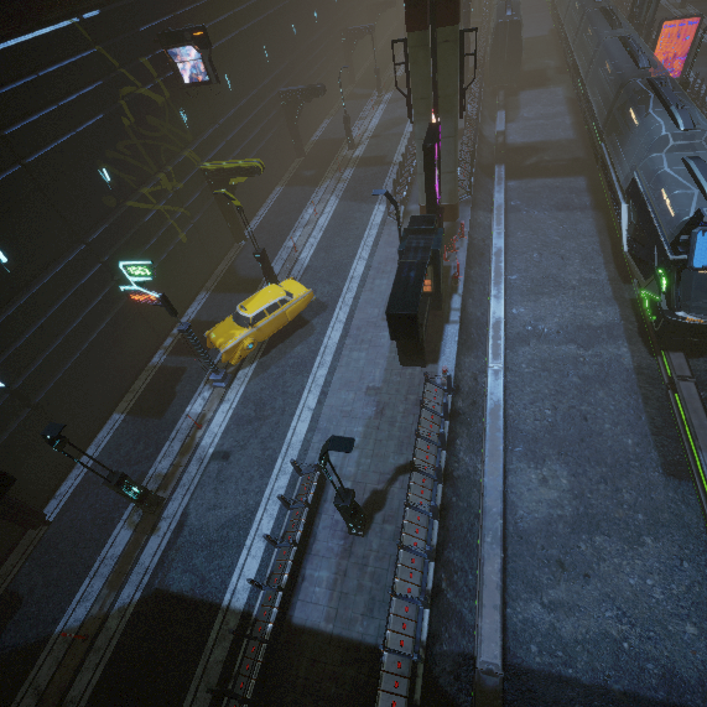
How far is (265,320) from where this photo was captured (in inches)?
701

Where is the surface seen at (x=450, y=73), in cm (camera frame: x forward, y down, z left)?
(1749, -1248, -434)

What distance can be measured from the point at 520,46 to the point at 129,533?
144 feet

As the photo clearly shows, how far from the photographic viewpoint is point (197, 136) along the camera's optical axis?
22674mm

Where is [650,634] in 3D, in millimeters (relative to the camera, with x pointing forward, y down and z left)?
(10384, 7588, -8039)

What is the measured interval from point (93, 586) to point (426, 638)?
10719mm

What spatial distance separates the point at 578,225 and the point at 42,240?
2566cm

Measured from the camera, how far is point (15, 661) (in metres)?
12.2

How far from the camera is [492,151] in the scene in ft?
98.3

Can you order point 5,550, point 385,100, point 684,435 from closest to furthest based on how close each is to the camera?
point 684,435 → point 5,550 → point 385,100

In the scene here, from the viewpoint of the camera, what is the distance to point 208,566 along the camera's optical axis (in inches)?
507

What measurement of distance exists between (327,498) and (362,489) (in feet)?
4.00

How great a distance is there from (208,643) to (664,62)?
47.2m

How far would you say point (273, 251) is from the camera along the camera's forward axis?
2446 centimetres

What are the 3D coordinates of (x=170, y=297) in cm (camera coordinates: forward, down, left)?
(2117, -292, 955)

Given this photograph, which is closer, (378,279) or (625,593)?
(625,593)

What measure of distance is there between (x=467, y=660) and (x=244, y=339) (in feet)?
45.1

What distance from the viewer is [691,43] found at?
25.6m

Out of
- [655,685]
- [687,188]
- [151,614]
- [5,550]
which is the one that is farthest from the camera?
[687,188]

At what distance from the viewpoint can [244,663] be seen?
10671 millimetres

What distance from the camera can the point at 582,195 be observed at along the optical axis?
24194mm

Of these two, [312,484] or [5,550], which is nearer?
[312,484]

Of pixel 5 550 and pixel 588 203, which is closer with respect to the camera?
pixel 5 550
